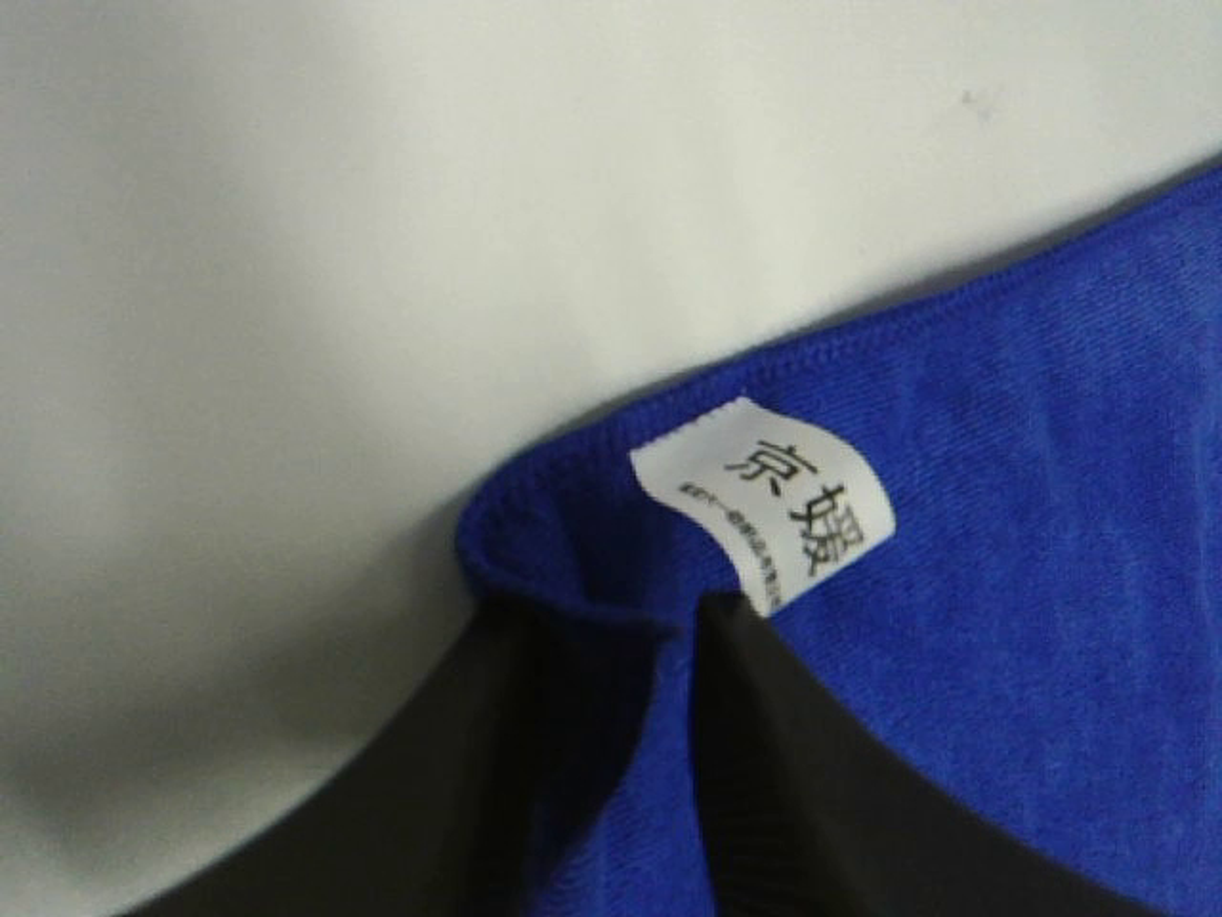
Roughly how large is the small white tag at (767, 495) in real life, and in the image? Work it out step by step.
Real size ~ 2.9 cm
Endpoints: (713, 410), (823, 581)
Apparent size = sqrt((823 - 713)**2 + (581 - 410)**2) = 203 px
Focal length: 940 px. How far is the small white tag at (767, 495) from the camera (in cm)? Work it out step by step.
Distance from the camera = focal length * real size / apparent size = 940 * 2.9 / 203 = 13.4 cm
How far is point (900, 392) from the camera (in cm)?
15.7
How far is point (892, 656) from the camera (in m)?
0.161
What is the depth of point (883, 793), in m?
0.075
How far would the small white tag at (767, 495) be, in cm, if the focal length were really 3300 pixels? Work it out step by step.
Distance from the camera = focal length * real size / apparent size = 3300 * 2.9 / 203 = 47.1 cm
